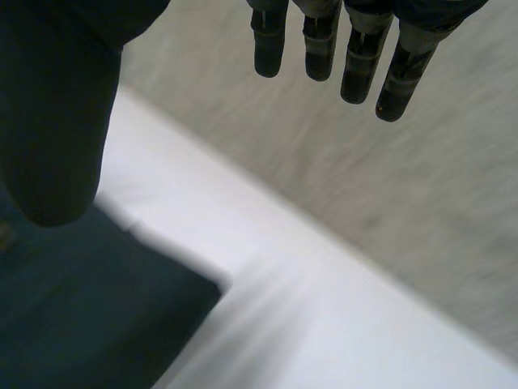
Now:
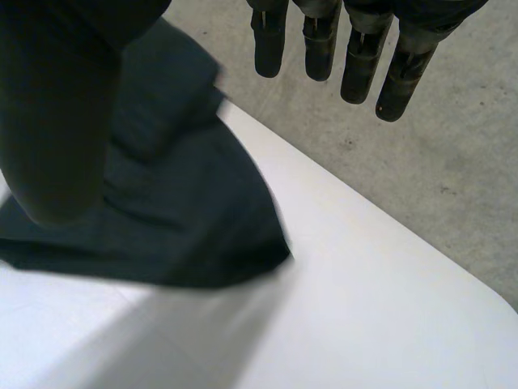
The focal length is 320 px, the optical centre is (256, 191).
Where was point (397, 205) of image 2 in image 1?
[431, 292]
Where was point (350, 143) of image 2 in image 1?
[372, 221]
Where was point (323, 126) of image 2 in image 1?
[341, 202]
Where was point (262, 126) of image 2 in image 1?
[275, 202]
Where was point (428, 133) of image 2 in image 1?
[461, 212]
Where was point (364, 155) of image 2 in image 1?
[388, 234]
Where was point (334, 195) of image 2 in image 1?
[357, 283]
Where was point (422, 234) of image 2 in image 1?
[463, 328]
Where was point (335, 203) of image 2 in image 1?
[359, 293]
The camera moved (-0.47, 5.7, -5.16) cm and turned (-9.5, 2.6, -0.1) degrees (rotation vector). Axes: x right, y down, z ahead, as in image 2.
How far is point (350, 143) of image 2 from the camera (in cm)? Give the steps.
In image 1: (372, 221)
Lens distortion: small
Corrected for the turn = (372, 221) rotated by (9.5, -2.6, 0.1) degrees = (356, 168)
Shift in y = 168 − 143 = 25 px
Pixels from centre = 168 − 191 = -23 px
Depth = (focal length × move down − pixels from centre × move ahead) / shift = (320 × 5.7 − (-23) × (-5.16)) / 25 = (1824 − 118.68) / 25 = 1705.32 / 25 = 68.2 cm
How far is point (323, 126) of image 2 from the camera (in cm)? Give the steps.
In image 1: (341, 202)
Lens distortion: small
Corrected for the turn = (341, 202) rotated by (9.5, -2.6, 0.1) degrees = (326, 149)
Shift in y = 149 − 126 = 23 px
Pixels from centre = 149 − 191 = -42 px
Depth = (focal length × move down − pixels from centre × move ahead) / shift = (320 × 5.7 − (-42) × (-5.16)) / 23 = (1824 − 216.72) / 23 = 1607.28 / 23 = 69.9 cm
